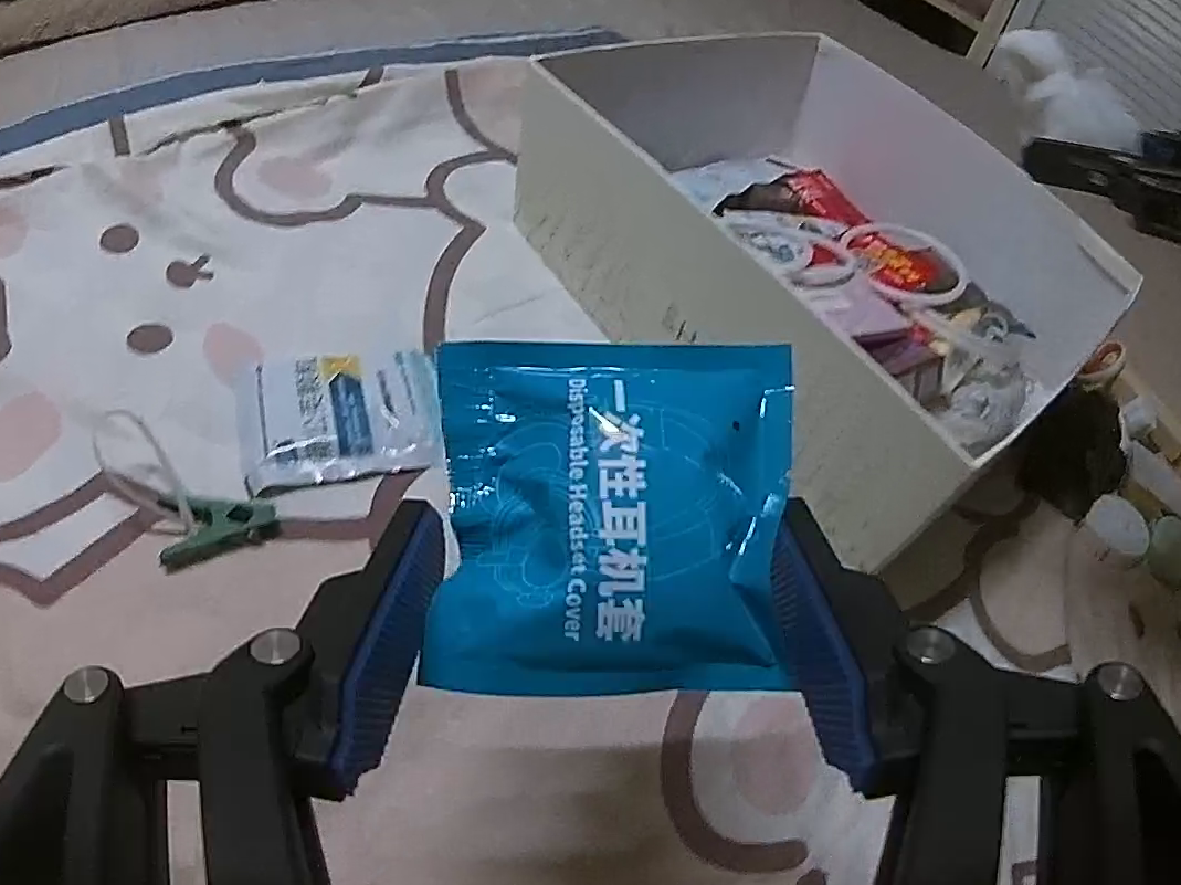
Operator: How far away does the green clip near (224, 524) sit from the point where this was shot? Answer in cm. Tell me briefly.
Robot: Relative to the camera, the green clip near (224, 524) sits at a depth of 22.8 cm.
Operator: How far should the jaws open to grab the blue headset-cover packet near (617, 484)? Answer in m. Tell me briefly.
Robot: The width across the blue headset-cover packet near (617, 484) works out to 0.054 m.
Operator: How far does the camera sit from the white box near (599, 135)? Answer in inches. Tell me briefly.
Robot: The distance between the lens and the white box near (599, 135) is 12.3 in.
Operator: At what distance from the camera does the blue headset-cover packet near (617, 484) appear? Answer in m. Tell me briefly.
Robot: From the lens, the blue headset-cover packet near (617, 484) is about 0.105 m away.
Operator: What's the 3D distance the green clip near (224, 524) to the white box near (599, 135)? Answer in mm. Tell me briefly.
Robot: The distance from the green clip near (224, 524) to the white box near (599, 135) is 238 mm.
